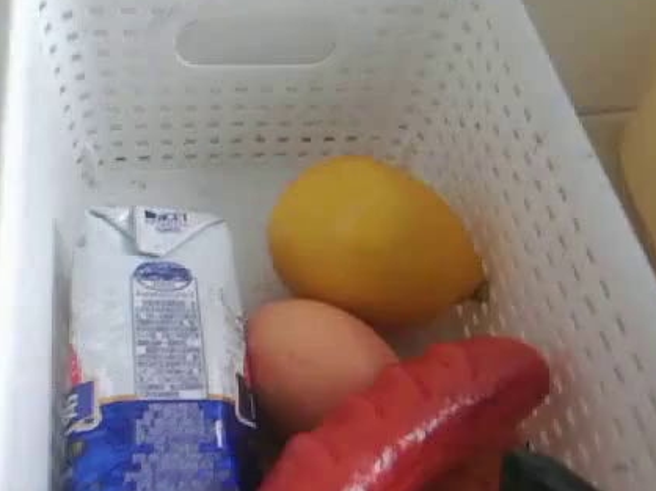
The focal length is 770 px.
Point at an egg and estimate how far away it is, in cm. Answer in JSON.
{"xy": [311, 360], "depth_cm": 21.4}
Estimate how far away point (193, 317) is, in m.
0.205
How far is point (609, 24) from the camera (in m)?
0.292
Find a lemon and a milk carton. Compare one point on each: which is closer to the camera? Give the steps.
Lemon: at (369, 239), depth ≈ 22.6 cm
Milk carton: at (154, 392), depth ≈ 18.9 cm
Compare the depths: 18.9 < 22.6
Closer: milk carton
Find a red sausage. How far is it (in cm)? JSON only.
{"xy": [396, 458], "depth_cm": 17.4}
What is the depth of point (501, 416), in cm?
19.1
